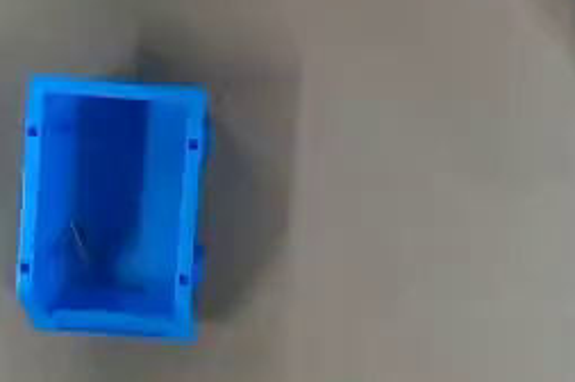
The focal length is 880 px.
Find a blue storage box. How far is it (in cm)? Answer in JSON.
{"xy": [110, 260], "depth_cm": 64.2}
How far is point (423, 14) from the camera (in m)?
0.632
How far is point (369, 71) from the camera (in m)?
0.634
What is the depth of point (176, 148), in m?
0.637
